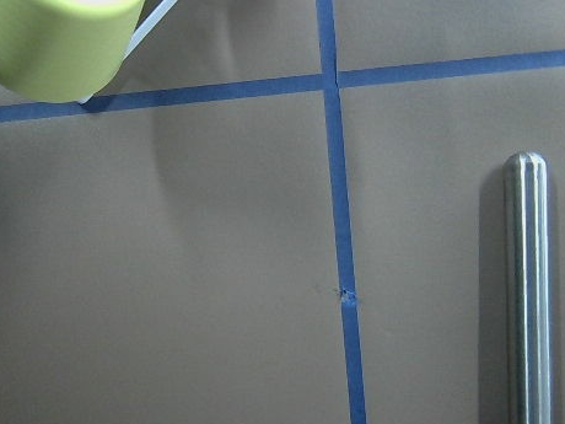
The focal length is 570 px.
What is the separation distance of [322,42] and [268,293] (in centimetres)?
15.7

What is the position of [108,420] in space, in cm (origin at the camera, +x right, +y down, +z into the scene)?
(-11.2, 13.4, 35.6)

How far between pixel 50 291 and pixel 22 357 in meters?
0.047

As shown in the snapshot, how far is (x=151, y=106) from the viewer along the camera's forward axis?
0.351 meters

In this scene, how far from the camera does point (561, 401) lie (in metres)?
0.366

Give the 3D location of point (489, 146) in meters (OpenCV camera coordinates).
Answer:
(0.126, -0.039, 0.359)

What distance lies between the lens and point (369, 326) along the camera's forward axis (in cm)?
36.0

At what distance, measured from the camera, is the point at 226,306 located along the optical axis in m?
0.357

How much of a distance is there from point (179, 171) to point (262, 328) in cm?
11.1

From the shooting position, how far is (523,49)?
1.175 ft

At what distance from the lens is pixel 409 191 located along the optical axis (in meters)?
0.358

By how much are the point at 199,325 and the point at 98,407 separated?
0.085 meters

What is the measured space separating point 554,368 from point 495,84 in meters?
0.180

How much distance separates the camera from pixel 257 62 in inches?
13.88

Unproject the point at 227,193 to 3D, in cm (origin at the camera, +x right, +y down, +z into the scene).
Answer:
(-3.4, -1.1, 35.4)

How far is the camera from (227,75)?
35.2 centimetres

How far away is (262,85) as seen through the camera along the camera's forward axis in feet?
1.158

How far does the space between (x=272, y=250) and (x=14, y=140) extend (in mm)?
174
